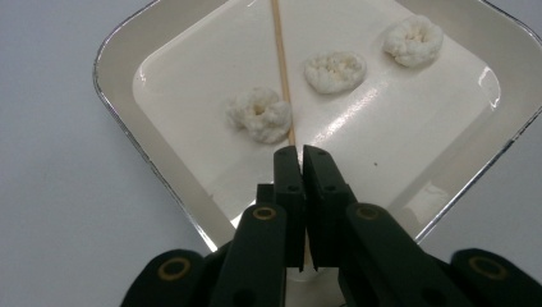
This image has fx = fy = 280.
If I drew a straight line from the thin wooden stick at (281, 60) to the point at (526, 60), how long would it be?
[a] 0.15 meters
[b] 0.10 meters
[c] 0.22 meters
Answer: [b] 0.10 meters
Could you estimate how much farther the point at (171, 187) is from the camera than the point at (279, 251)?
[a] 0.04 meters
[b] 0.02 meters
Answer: [a] 0.04 meters
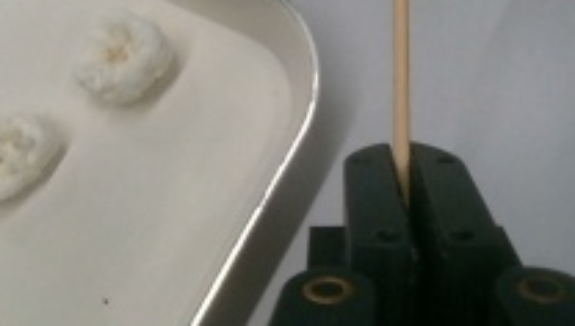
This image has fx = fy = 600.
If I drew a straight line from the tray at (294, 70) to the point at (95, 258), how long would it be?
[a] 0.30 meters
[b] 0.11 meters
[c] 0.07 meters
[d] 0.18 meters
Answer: [c] 0.07 meters
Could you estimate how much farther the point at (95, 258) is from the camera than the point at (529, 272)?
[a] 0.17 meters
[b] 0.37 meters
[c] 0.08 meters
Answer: [c] 0.08 meters
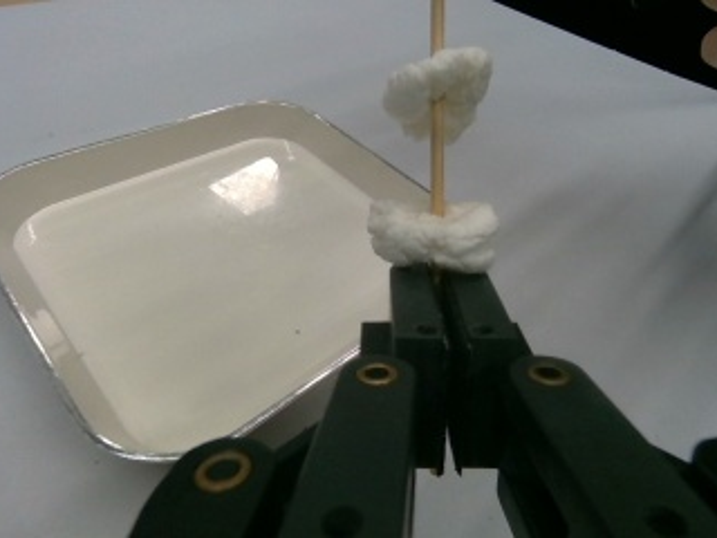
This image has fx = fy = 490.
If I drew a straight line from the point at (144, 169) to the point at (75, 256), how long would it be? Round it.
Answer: 0.06 meters
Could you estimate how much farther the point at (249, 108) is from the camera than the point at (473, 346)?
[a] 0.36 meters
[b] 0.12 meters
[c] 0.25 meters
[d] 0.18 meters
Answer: [d] 0.18 meters
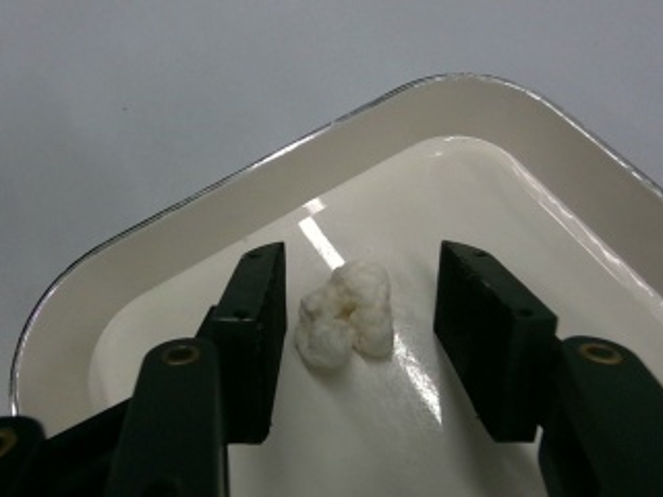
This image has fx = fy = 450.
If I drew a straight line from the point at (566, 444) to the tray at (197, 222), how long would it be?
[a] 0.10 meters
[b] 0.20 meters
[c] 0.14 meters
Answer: [a] 0.10 meters
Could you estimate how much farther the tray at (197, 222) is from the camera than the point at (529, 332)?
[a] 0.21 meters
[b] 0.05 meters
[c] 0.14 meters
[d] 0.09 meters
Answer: [b] 0.05 meters
